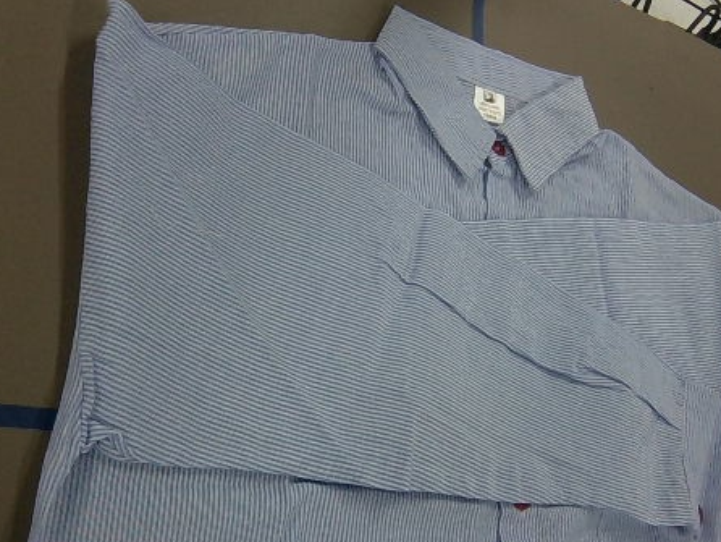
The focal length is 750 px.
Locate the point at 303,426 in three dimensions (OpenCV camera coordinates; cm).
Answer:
(-3.0, 8.2, 39.2)

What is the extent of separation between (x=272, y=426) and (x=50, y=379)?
11.0 centimetres

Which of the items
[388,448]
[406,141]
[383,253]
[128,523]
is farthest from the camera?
[406,141]

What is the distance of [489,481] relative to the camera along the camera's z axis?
1.438 ft

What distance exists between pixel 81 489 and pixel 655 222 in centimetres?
46.2

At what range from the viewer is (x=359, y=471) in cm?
39.7

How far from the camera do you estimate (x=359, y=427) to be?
1.331ft

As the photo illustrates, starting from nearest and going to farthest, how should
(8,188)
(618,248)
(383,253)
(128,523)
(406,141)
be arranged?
1. (128,523)
2. (8,188)
3. (383,253)
4. (406,141)
5. (618,248)

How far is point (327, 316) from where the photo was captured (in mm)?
420

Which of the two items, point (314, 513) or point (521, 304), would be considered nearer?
point (314, 513)

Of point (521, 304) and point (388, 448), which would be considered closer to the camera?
point (388, 448)

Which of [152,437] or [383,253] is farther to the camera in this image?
[383,253]

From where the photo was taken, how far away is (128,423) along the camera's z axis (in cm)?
34.5

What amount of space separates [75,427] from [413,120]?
0.289m

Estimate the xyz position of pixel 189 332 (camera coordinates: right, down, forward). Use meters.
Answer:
(-0.086, 0.031, 0.377)

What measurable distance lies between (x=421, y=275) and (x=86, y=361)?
8.03 inches

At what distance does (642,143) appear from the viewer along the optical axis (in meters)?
0.622

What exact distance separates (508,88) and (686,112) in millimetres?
210

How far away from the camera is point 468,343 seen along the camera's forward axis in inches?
18.21

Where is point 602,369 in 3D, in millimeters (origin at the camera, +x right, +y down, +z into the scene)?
(165, 67, 511)

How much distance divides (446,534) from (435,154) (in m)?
0.241

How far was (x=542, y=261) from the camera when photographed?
516mm

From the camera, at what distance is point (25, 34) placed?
0.387 m
